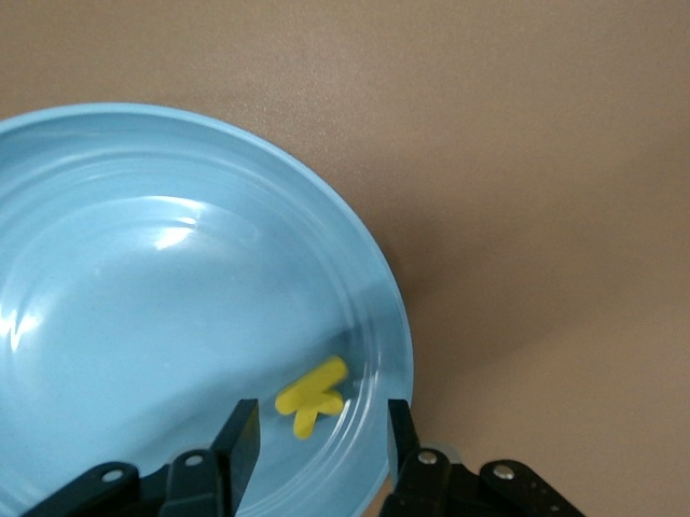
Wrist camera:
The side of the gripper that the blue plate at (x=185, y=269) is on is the left.
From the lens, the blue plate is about 0.163 m away.
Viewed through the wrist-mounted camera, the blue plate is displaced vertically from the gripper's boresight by 0.060 m up.
